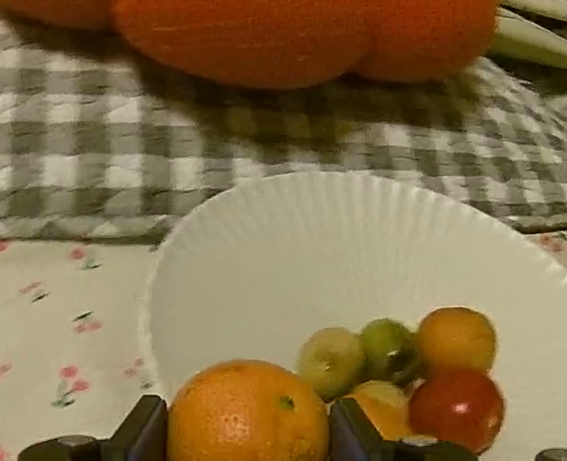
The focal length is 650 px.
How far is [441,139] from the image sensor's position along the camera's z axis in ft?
1.22

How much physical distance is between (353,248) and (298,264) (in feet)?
0.10

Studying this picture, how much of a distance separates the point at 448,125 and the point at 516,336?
0.15 m

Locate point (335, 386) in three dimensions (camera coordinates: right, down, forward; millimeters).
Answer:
(20, 58, 237)

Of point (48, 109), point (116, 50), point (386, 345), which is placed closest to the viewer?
point (386, 345)

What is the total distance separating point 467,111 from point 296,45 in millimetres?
154

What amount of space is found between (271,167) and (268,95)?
0.05 metres

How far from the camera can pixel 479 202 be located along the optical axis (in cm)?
36.0

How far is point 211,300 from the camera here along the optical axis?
0.800 feet

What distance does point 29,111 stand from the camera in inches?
11.32

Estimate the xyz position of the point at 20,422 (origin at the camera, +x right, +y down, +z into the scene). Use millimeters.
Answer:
(-94, 68, 212)

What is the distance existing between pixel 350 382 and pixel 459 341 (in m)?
0.05

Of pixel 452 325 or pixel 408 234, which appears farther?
pixel 408 234

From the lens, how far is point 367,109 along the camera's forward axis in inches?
14.51

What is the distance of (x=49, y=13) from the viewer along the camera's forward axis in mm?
298

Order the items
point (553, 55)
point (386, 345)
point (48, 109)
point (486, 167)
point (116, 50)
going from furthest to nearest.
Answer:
point (553, 55) → point (486, 167) → point (116, 50) → point (48, 109) → point (386, 345)

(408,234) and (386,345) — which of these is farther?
(408,234)

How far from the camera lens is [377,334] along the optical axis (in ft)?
0.83

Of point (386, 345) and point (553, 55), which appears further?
point (553, 55)

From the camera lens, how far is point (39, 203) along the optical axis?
0.28m

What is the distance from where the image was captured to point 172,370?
203 millimetres

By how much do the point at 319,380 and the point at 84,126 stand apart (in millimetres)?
161

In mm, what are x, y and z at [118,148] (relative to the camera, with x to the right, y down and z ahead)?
(-77, -39, 297)
